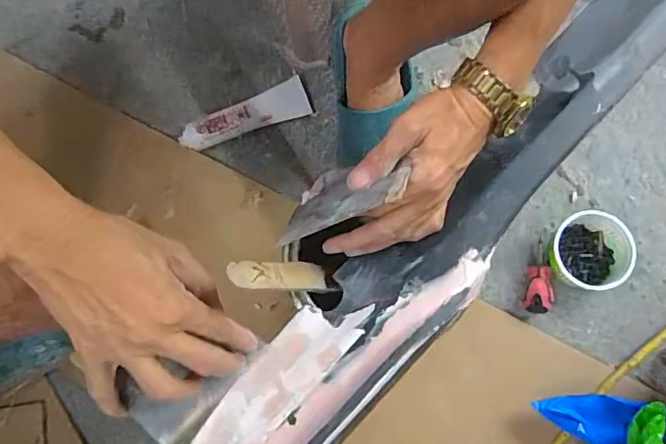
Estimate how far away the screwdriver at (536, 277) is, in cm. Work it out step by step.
Opposite edges: (547, 242), (536, 315)
Physical size across the view ~ 8.9 cm
Size in the image = sqrt((547 - 536)**2 + (315 - 242)**2) = 74 px
Focal length ~ 500 px
Depth = focal length * physical size / size in the image = 500 * 8.9 / 74 = 60.1 cm
